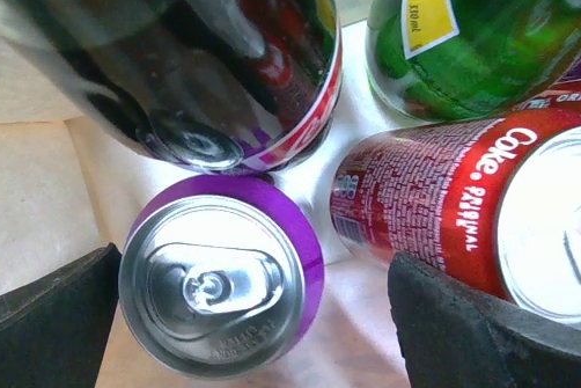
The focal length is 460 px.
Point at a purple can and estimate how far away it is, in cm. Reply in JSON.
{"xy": [223, 271], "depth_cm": 12.2}
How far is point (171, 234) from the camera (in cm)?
12.3
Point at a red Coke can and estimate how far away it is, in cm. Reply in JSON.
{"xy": [516, 203], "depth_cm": 10.6}
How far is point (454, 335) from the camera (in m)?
0.099
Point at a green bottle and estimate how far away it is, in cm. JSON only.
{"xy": [486, 11], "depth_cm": 10.6}
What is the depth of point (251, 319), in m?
0.124
